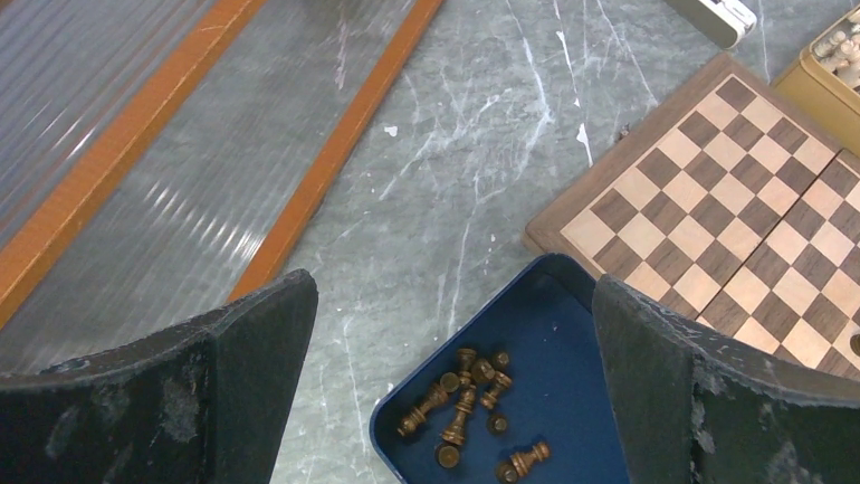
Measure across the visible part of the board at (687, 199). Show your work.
Physical size ≈ 14.3 cm
Edge pixels: (620, 142), (751, 253)
Size in the image = √((751 − 620)² + (253 − 142)²) = 172 px
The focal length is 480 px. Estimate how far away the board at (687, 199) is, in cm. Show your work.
Distance from the camera = focal length × physical size / size in the image = 480 × 14.3 / 172 = 39.9 cm
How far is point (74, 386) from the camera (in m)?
0.06
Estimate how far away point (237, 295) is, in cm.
35.3
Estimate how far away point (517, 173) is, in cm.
43.4
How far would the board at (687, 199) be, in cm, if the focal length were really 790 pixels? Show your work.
Distance from the camera = focal length × physical size / size in the image = 790 × 14.3 / 172 = 65.7 cm
